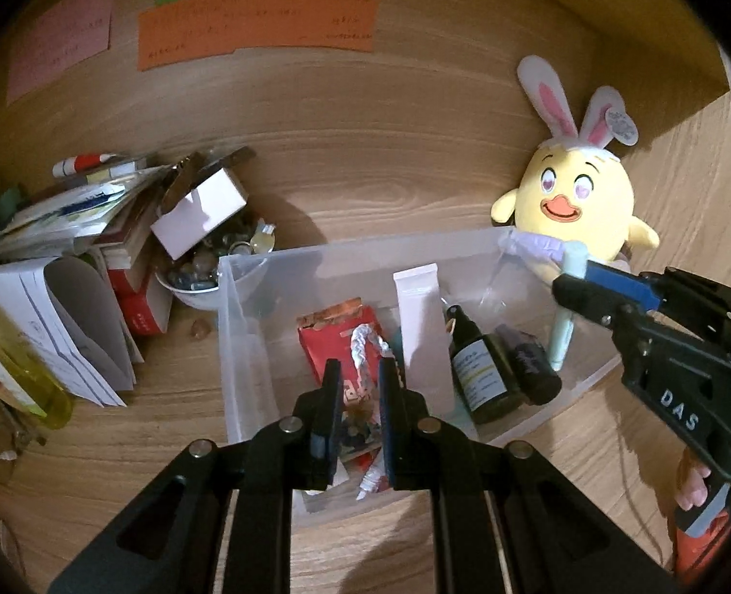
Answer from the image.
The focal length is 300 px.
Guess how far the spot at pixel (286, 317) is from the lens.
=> Approx. 22.7 centimeters.
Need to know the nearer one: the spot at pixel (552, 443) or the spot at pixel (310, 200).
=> The spot at pixel (552, 443).
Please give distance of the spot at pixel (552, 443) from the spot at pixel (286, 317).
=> Approx. 23.4 centimeters.
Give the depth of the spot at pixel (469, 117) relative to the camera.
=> Approx. 26.6 centimeters.
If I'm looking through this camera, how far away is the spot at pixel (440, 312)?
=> Approx. 20.0 centimeters.
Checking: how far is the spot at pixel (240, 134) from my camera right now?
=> Approx. 21.7 centimeters.
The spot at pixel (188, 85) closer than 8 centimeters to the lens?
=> No.
